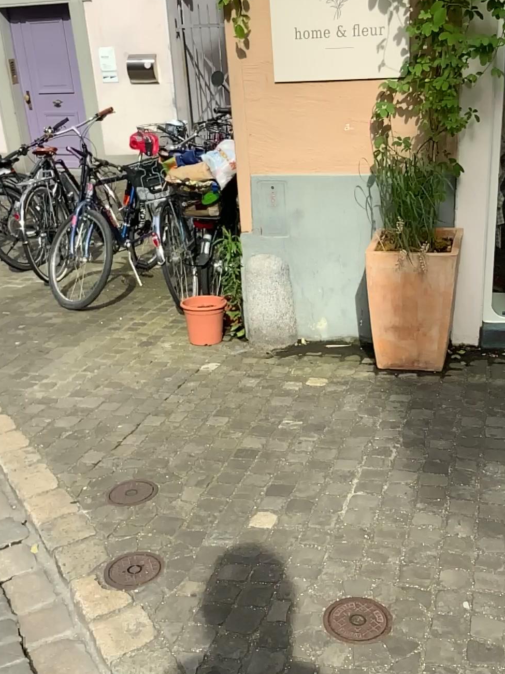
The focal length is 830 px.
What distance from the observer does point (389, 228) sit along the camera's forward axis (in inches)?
146

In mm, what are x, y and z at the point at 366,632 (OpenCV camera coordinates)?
(301, 780, 2158)

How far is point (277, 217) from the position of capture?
14.2 ft

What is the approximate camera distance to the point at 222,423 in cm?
354

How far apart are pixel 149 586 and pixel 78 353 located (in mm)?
2269

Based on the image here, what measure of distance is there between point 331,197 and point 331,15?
0.86 metres

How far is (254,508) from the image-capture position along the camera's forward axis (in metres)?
2.84

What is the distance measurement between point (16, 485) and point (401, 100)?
8.04ft

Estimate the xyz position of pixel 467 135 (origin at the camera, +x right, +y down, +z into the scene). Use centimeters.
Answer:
(102, -95, 388)

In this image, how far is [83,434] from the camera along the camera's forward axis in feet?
11.5

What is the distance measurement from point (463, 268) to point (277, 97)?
1.25 metres

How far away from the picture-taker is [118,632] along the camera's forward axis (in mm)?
2260

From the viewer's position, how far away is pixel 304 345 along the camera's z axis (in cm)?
449

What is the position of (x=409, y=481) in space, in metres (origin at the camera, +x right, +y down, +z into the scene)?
(0.57, 0.52, 2.95)

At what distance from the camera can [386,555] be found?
2.51 metres

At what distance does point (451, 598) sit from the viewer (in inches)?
90.3

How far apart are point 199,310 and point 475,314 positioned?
1483 mm
